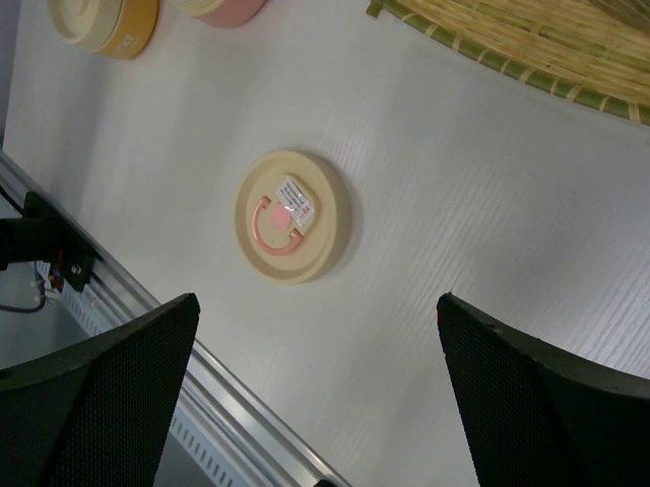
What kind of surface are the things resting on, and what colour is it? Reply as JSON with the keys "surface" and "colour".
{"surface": "tabletop", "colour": "white"}
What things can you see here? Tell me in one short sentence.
I can see a round cream lid with a pink handle, parts of a yellow and a pink container, a woven tray, a metal rail and two black gripper fingers.
Pick the nearer of the spot at (x=614, y=223) and the spot at (x=225, y=233).
The spot at (x=614, y=223)
Which one is more in the foreground, the metal rail at pixel (x=203, y=406) or the spot at (x=82, y=300)?
The metal rail at pixel (x=203, y=406)
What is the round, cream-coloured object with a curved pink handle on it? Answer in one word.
Lid
